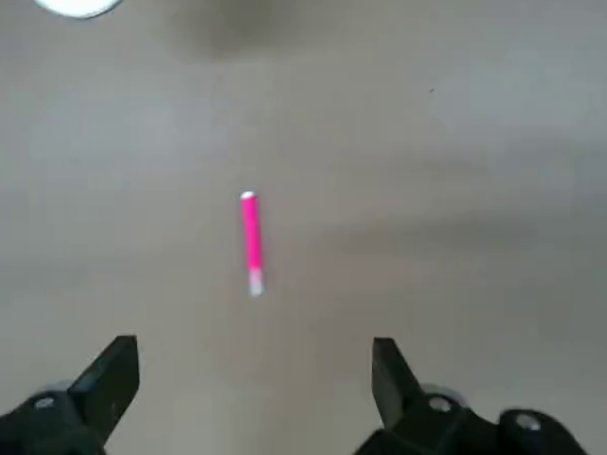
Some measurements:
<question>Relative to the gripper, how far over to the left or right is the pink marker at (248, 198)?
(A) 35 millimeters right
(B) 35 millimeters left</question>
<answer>(B) 35 millimeters left</answer>
